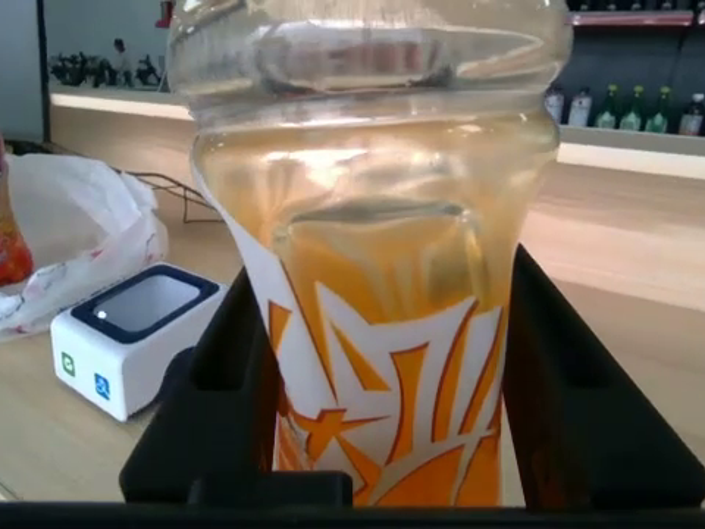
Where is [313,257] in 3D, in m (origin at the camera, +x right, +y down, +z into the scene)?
(-0.006, -0.001, 0.074)

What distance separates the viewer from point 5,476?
0.312 m

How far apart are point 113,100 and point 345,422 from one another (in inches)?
32.45

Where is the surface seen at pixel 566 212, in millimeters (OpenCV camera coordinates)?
(227, -55, 515)

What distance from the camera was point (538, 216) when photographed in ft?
1.753

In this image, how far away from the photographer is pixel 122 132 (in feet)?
2.950

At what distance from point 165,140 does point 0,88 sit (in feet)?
0.962

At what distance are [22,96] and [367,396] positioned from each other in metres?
0.975

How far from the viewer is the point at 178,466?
0.225ft

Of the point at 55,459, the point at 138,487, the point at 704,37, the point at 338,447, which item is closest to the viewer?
the point at 138,487

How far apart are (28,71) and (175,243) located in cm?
44.8

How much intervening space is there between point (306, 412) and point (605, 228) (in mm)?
499

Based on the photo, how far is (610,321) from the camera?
1.540 ft

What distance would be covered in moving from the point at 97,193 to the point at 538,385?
635 millimetres

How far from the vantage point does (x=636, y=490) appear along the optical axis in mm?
64

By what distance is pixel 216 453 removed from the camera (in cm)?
7.0

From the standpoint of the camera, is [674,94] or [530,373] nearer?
[530,373]

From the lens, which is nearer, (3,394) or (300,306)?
(300,306)

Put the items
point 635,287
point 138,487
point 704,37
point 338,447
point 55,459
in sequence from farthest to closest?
point 704,37, point 635,287, point 55,459, point 338,447, point 138,487

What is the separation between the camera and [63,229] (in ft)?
1.994

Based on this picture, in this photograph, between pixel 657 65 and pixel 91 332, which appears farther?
pixel 657 65

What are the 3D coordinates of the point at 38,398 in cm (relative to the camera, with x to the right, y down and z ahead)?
(-24.3, 10.4, 36.9)

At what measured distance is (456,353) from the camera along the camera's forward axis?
82 millimetres
